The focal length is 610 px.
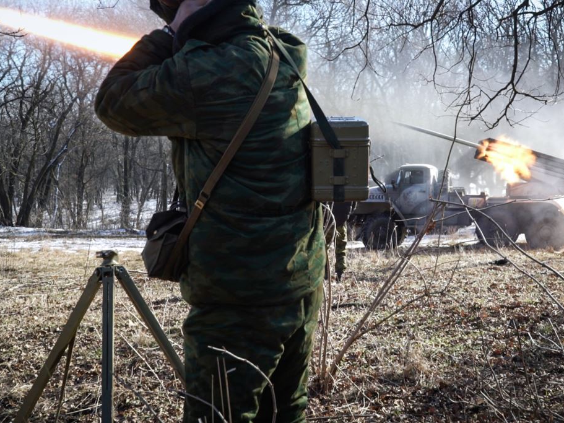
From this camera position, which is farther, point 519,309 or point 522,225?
point 522,225

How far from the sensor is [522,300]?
5.60 meters

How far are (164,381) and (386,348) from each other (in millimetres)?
1519

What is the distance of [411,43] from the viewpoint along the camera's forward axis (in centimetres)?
580

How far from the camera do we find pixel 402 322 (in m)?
4.95

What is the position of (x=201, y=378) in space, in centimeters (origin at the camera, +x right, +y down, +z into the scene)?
(-25, 52, 192)

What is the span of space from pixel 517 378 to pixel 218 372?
7.43 ft

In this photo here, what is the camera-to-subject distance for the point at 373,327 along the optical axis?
3213mm

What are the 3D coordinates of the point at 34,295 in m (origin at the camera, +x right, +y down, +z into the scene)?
(-2.41, 0.82, 6.00)

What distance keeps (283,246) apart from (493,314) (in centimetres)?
363

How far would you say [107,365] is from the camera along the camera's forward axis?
6.80ft

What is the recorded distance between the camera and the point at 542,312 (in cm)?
491

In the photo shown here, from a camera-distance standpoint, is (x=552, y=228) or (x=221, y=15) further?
(x=552, y=228)

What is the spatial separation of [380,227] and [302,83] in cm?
1374

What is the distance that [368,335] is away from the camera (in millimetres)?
4495

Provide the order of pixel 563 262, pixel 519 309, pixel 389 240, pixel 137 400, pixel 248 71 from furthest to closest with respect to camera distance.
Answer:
pixel 389 240
pixel 563 262
pixel 519 309
pixel 137 400
pixel 248 71

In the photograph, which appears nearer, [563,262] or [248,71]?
[248,71]

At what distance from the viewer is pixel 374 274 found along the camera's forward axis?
26.3ft

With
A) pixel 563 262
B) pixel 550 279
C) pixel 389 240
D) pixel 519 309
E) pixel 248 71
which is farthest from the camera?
pixel 389 240

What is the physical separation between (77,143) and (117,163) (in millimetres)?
8995

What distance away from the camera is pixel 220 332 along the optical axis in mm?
1901

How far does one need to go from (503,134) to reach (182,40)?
29249mm

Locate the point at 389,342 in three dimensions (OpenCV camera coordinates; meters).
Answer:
(0.76, 0.94, 4.33)
